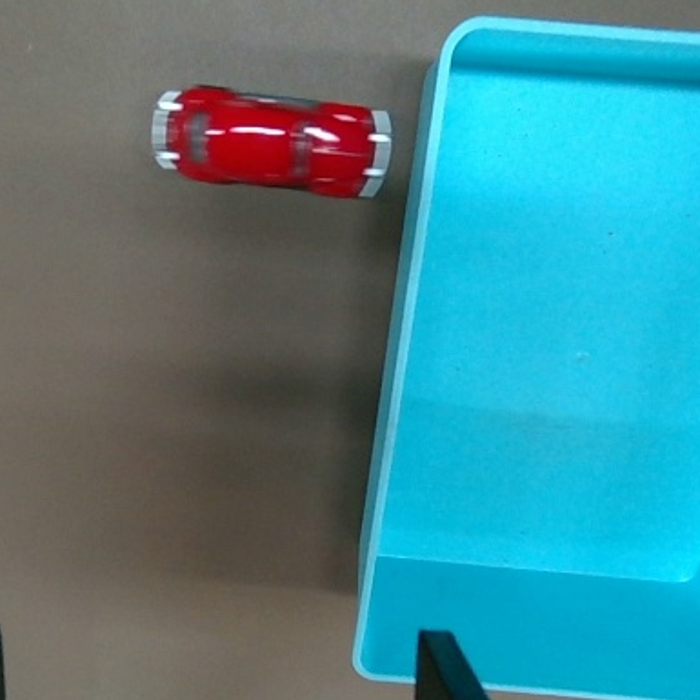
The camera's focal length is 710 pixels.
> Should someone behind the camera, looking the same way, grab the red beetle toy with their left or right hand to avoid reaching across their body?
Left.
> If the image were mistakenly rotated 180 degrees, which side of centre would the red beetle toy land on, left or right?
Right.
